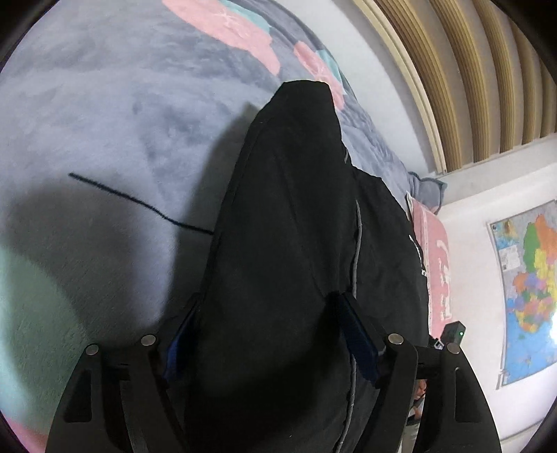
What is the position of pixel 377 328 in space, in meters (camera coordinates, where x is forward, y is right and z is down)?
(0.082, 0.046, 0.040)

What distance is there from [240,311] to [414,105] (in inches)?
35.65

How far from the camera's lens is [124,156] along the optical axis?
0.09 meters

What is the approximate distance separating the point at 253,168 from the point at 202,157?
4.0 cm

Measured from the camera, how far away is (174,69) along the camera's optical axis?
0.393 ft

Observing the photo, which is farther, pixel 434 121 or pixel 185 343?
pixel 434 121

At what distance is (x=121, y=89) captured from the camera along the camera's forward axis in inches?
3.44

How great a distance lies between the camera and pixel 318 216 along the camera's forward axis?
127 mm

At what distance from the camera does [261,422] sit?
0.226 feet

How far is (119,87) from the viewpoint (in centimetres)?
8.6

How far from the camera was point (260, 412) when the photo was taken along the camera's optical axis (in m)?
0.07

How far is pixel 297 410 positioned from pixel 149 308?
3.41 inches

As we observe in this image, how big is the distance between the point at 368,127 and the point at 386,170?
16.5 cm

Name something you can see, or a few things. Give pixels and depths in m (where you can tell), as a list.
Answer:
- pink cloth (438, 264): 0.671 m
- wall map (532, 282)
- blanket (104, 122)
- garment (285, 216): 0.114 m
- dark thread (138, 201)
- slatted wood wall (469, 70)

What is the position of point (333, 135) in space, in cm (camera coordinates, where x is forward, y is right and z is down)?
(15.3, 4.7, -8.2)

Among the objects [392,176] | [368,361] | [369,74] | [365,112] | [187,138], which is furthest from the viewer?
[392,176]

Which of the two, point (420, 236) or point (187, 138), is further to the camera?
point (420, 236)

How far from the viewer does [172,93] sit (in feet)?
0.39
